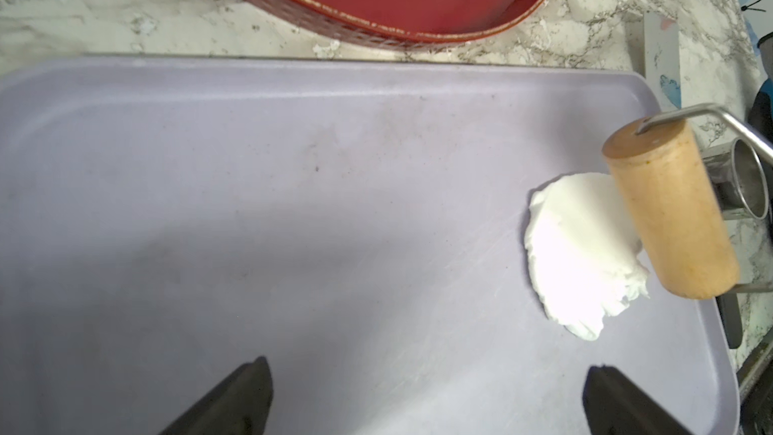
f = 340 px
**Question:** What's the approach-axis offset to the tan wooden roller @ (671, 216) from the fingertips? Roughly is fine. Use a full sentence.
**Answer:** The approach depth from the fingertips to the tan wooden roller @ (671, 216) is about 8 centimetres.

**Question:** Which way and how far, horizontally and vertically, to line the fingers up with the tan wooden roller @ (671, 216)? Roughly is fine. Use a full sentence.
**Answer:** Depth aside, aligning with the tan wooden roller @ (671, 216) needs a move of 12 centimetres to the right and 0 centimetres up.

